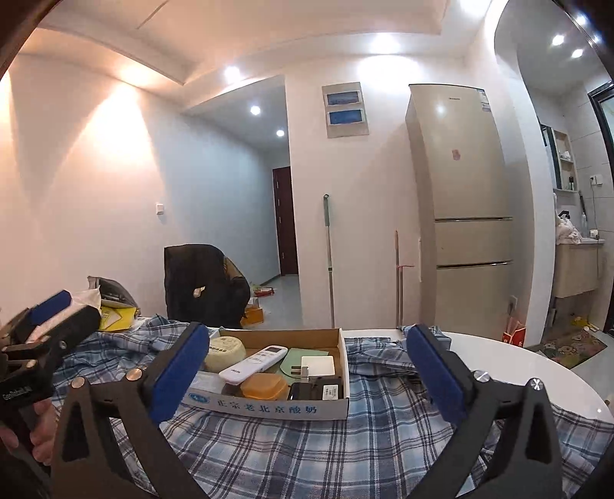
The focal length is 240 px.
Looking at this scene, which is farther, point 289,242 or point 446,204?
point 289,242

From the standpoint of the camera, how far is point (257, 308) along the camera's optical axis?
95.29 inches

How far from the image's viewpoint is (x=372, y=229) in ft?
5.492

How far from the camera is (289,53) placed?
4.783ft

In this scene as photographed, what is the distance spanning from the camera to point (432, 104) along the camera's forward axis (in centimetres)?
99.5

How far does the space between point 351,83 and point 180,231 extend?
2153 mm

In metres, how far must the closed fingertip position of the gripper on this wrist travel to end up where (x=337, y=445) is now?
0.183

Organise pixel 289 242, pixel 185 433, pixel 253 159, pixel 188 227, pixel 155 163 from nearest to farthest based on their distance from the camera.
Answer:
pixel 185 433 → pixel 155 163 → pixel 188 227 → pixel 253 159 → pixel 289 242

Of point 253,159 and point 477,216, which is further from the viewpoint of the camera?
point 253,159

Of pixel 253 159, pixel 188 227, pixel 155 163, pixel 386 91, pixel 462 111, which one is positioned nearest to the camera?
pixel 462 111

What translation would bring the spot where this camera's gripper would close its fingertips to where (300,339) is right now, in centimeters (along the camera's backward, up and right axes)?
(-28.4, -11.4, -1.1)

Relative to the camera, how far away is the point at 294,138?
5.743 feet

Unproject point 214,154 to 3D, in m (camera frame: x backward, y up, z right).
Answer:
(-2.753, 1.351, -1.210)

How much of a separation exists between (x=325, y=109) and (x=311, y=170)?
0.541 metres

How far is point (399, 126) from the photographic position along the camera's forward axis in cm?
150.6

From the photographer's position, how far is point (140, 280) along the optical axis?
65.69 inches

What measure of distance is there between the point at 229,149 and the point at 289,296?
7.694 feet

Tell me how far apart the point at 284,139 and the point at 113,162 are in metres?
2.883

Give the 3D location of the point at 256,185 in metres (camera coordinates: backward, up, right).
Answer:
(-3.964, 1.241, -0.872)

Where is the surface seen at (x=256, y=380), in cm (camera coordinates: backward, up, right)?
(-28.0, -16.6, -6.7)

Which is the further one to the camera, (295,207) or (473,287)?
(295,207)

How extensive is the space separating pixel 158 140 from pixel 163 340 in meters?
2.242

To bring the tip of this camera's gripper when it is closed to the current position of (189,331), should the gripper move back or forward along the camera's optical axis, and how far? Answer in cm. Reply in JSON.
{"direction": "back", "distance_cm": 4.4}

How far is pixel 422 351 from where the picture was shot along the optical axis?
8.1 cm

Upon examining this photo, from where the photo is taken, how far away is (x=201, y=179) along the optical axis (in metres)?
2.526

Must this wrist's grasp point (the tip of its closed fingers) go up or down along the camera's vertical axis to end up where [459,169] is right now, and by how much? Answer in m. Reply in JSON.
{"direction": "up", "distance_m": 0.508}

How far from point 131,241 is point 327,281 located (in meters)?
1.682
